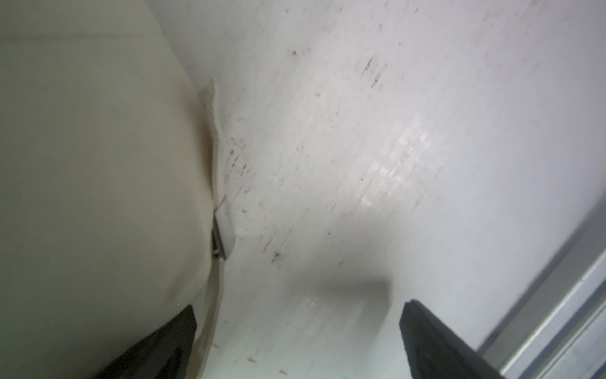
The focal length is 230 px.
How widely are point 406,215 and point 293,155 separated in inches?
2.13

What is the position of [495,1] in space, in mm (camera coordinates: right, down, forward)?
(71, -65, 84)

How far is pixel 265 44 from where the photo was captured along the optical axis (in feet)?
0.284

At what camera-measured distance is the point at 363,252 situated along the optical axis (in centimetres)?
10.4

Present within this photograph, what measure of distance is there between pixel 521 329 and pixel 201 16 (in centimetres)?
19.0

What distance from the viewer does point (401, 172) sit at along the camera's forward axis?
9.7 centimetres

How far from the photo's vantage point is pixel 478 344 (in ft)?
0.377

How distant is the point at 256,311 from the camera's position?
0.110 m

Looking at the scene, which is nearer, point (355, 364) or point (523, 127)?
point (523, 127)

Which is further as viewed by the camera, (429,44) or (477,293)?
(477,293)

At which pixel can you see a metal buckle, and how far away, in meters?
(222, 227), 0.099 meters

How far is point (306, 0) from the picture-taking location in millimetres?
84

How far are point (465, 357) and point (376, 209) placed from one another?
0.051 meters

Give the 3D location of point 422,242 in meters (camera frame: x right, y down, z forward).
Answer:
(0.052, 0.022, 0.103)

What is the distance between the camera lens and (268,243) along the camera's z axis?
10.3 centimetres

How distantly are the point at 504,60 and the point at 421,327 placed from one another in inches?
3.86

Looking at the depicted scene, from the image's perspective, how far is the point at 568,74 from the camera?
89mm
